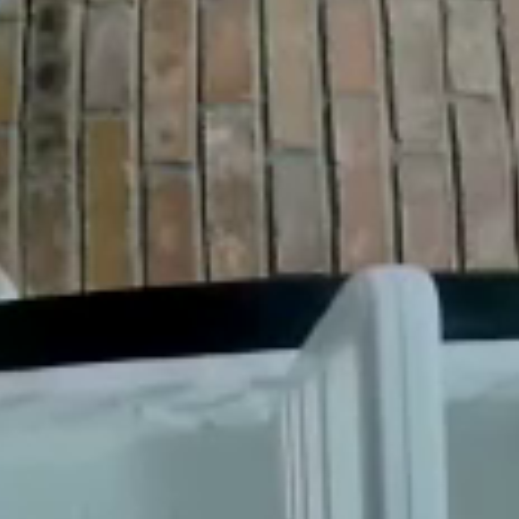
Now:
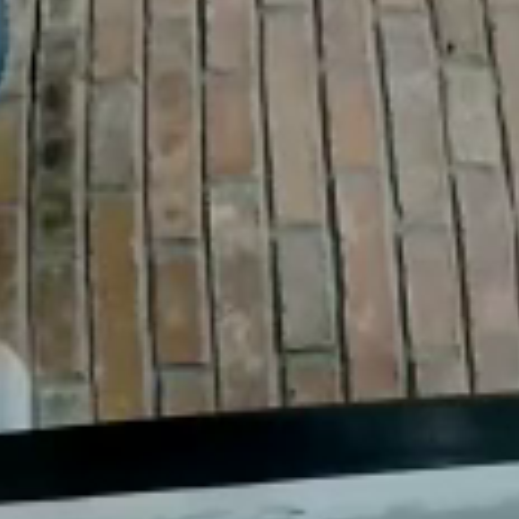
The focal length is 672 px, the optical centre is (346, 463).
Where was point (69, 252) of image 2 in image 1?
[61, 174]
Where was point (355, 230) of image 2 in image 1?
[352, 156]
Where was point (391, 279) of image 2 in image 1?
[386, 206]
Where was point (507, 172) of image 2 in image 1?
[507, 102]
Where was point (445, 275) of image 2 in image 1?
[440, 203]
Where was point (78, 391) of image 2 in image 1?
hidden
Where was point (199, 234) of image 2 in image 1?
[193, 158]
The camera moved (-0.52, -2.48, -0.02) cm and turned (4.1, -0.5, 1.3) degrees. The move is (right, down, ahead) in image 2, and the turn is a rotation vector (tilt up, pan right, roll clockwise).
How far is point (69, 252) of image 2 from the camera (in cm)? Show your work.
Same point in image 1: (61, 174)
Lens distortion: too large to triangulate
Depth by eye ≈ 63.3 cm
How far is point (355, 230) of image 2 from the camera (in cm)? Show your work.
Same point in image 1: (352, 156)
Lens distortion: too large to triangulate
Depth by eye ≈ 64.4 cm
